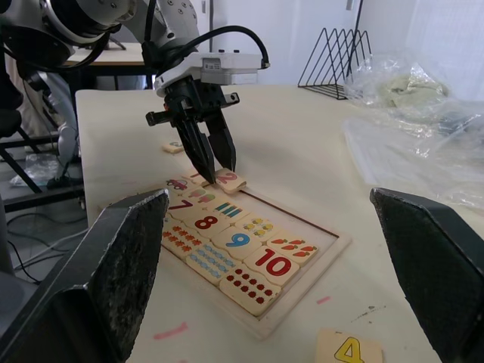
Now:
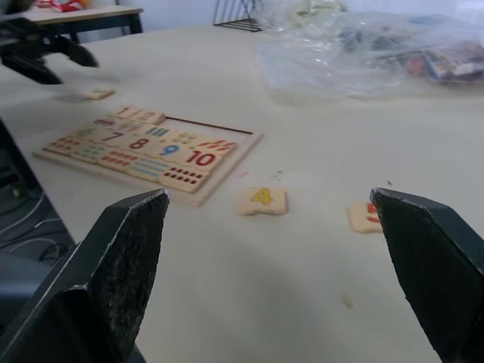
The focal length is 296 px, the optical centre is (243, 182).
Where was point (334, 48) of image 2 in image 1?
[438, 138]
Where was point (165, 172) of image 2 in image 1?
[229, 273]
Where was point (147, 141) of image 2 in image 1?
[215, 220]
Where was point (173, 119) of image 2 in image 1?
[248, 195]
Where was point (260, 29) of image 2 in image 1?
[346, 97]
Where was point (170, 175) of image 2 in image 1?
[234, 280]
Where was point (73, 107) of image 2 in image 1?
[149, 157]
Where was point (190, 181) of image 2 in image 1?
[256, 297]
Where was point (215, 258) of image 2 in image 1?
out of view
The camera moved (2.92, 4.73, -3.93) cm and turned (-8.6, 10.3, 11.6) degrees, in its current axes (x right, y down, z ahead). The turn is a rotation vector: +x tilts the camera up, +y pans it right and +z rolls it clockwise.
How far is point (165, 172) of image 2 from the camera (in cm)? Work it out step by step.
Match in image 1: (229, 273)
Lens distortion: small
Corrected for the turn = (229, 273) rotated by (8.6, -10.3, -11.6) degrees = (190, 234)
Disparity in y = 234 − 172 = 62 px
Pixels from centre = 234 − 182 = 52 px
Depth = (focal length × move down − pixels from centre × move ahead) / disparity = (296 × 4.73 − 52 × (-3.93)) / 62 = (1400.08 − (-204.36)) / 62 = 1604.44 / 62 = 25.9 cm
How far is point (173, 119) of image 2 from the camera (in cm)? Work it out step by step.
Match in image 1: (248, 195)
Lens distortion: small
Corrected for the turn = (248, 195) rotated by (8.6, -10.3, -11.6) degrees = (193, 155)
Disparity in y = 155 − 119 = 36 px
Pixels from centre = 155 − 182 = -27 px
Depth = (focal length × move down − pixels from centre × move ahead) / disparity = (296 × 4.73 − (-27) × (-3.93)) / 36 = (1400.08 − 106.11) / 36 = 1293.97 / 36 = 35.9 cm
